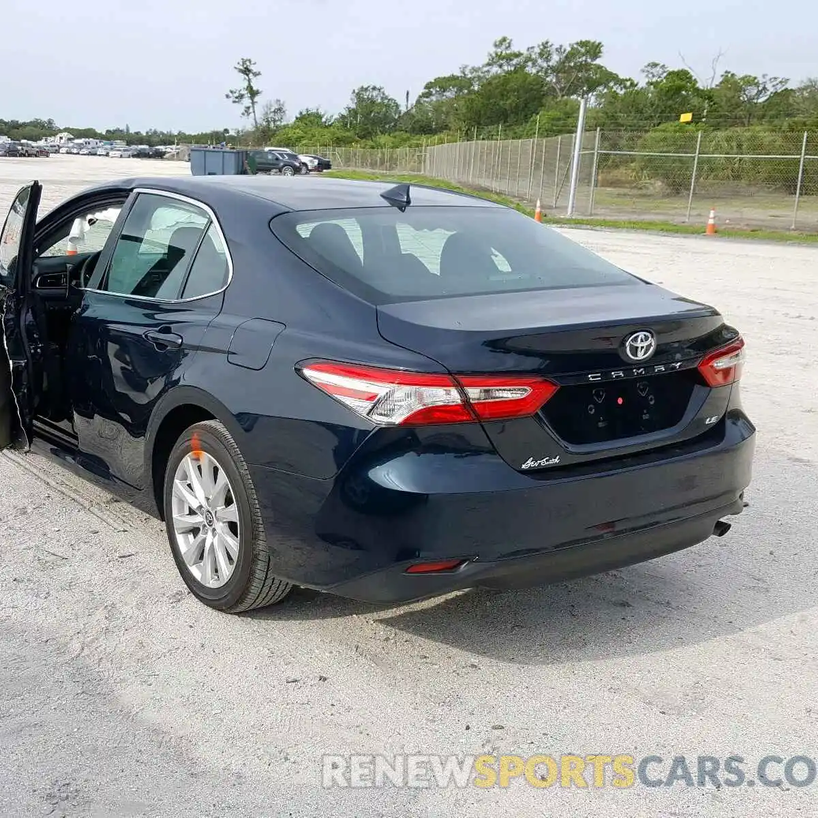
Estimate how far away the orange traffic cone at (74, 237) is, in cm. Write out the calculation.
Edge pixels: (84, 220), (67, 255)
True span ≈ 22.0 cm
Apparent span = √((84 − 67)² + (255 − 220)²) = 39 px
Focal length ≈ 1040 px
Depth = focal length × true span / apparent span = 1040 × 22.0 / 39 = 586.7 cm
